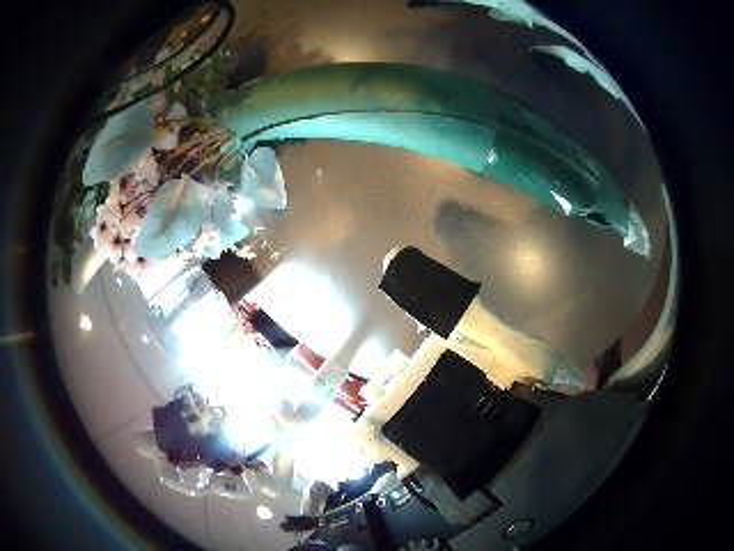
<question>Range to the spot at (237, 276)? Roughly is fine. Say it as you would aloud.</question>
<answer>thirty centimetres</answer>
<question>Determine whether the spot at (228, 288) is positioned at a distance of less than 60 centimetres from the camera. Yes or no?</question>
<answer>yes</answer>
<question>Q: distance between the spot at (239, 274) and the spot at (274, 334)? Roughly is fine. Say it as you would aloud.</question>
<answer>ninety-four centimetres</answer>
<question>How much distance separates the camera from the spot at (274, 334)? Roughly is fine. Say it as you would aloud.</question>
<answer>one hundred seven centimetres</answer>
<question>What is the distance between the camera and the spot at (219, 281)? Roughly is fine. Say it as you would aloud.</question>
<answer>twenty-seven centimetres</answer>
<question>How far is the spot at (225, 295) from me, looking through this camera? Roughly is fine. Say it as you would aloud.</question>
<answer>twenty-eight centimetres</answer>
